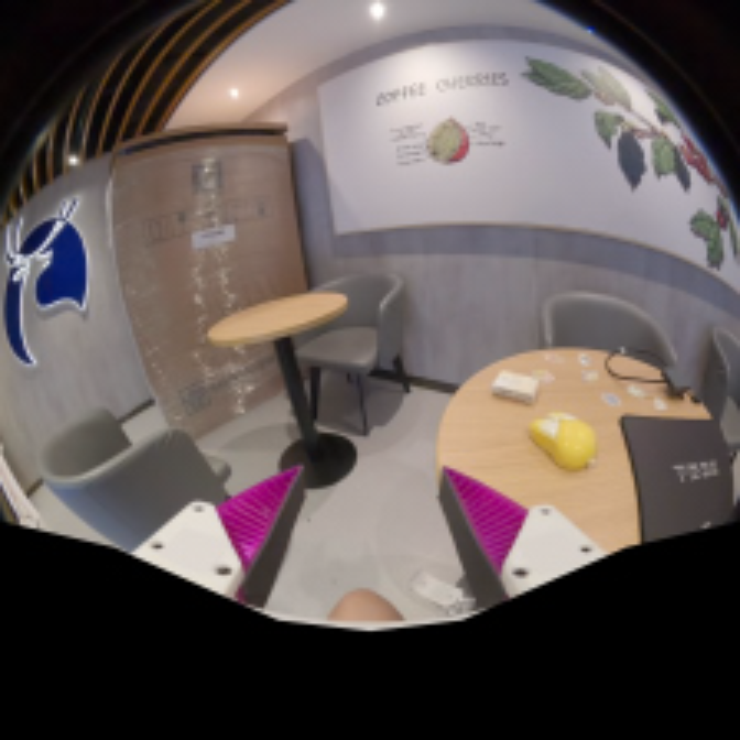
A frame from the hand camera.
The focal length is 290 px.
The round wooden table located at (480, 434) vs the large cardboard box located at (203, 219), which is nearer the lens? The round wooden table is nearer.
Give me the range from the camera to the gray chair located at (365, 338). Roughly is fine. Around 1653 mm.
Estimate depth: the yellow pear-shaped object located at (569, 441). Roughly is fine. That's 247 mm.
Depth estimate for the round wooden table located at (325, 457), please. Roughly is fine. That's 1420 mm.
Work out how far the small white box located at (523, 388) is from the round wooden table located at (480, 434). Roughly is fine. It's about 107 mm.
